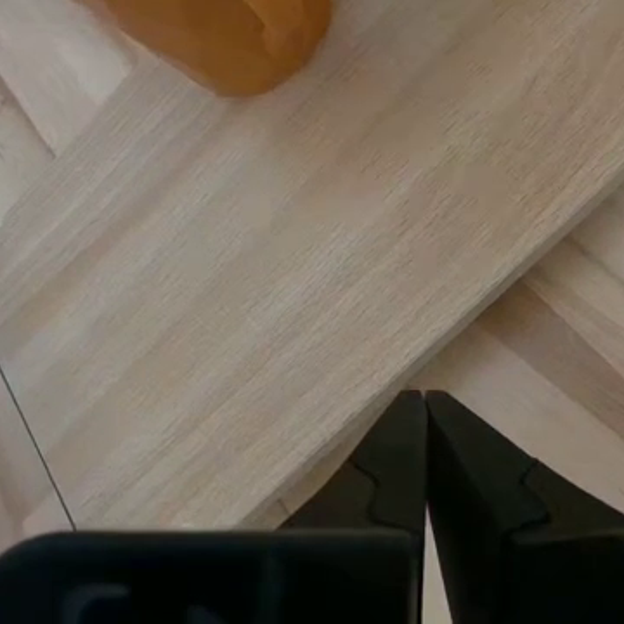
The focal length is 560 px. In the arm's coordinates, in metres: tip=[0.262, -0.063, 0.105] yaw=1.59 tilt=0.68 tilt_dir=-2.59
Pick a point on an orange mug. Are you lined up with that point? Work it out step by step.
Orange mug: at (240, 42)
Where the gripper would land if it went straight down: (523, 423)
Gap right in the image ≈ -0.081 m
Gap up in the image ≈ 0.135 m
Image right, in the arm's axes = (cos(yaw), sin(yaw)) = (cos(1.59), sin(1.59)) = (-0.019, 1.000)
Image up, in the arm's axes = (-sin(yaw), cos(yaw)) = (-1.000, -0.019)
Move = gap right × image right + gap up × image up = -0.081 × (-0.019, 1.000) + 0.135 × (-1.000, -0.019) = (-0.133, -0.084) m
Target = tip + move = (0.262, -0.063) + (-0.133, -0.084) = (0.129, -0.147) m
Length of the move = √((-0.133)² + (-0.084)²) = 0.157 m
Lined up (within 0.02 m)? 0.157 ≥ 0.02, so no
